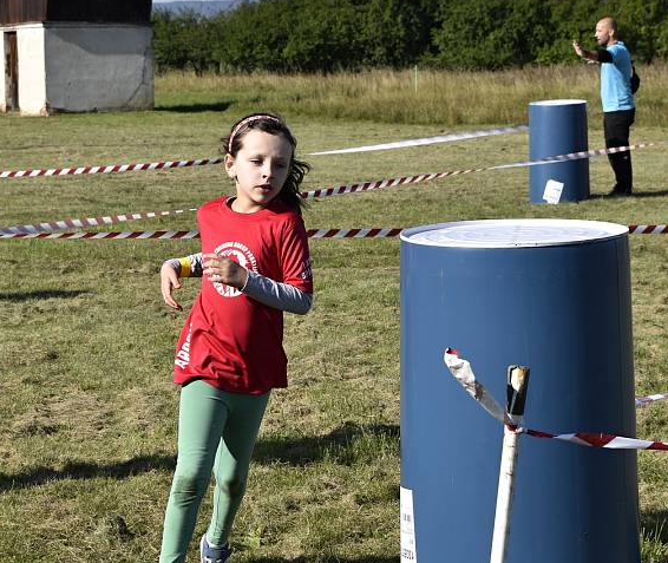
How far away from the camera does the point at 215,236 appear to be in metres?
4.35

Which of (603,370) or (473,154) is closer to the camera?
(603,370)

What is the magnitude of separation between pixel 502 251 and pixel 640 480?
2373 mm

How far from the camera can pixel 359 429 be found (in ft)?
21.8

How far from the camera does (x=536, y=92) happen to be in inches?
1204

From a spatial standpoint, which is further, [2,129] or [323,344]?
[2,129]

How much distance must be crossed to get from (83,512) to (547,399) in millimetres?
2374

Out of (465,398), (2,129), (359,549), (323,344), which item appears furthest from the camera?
(2,129)

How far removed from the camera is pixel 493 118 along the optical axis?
29105mm

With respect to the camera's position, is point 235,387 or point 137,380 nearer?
point 235,387

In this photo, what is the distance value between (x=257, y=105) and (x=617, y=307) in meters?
33.9

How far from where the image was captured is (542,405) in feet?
12.4

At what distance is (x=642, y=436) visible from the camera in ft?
21.4

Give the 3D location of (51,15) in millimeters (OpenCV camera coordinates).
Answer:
(-7361, -6915, 37584)

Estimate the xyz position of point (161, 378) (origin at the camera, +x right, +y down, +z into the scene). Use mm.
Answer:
(-934, 523, 7785)

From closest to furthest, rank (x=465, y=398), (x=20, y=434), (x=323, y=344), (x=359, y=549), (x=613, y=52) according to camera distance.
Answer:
(x=465, y=398)
(x=359, y=549)
(x=20, y=434)
(x=323, y=344)
(x=613, y=52)

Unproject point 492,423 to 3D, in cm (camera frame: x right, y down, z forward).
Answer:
(42, 37, 381)

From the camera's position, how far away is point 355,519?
5.40 m

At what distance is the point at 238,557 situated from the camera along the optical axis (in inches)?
199

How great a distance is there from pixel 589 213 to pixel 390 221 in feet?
6.52

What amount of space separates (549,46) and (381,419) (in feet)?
157

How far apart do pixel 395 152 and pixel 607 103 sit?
26.7 ft

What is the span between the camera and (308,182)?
1896cm
